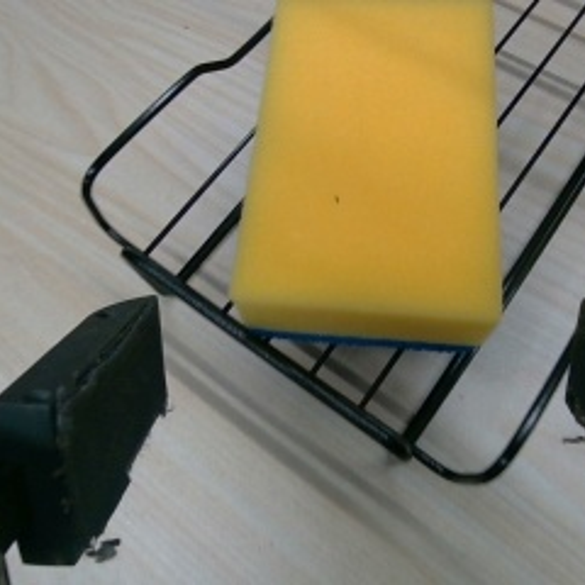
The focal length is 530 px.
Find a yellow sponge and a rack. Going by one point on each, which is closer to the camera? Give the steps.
Yellow sponge: at (366, 264), depth: about 13.5 cm
Rack: at (347, 374), depth: about 19.3 cm
Depths: 13.5 < 19.3
Closer: yellow sponge
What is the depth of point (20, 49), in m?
0.261
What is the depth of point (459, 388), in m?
0.190
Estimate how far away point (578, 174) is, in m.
0.219
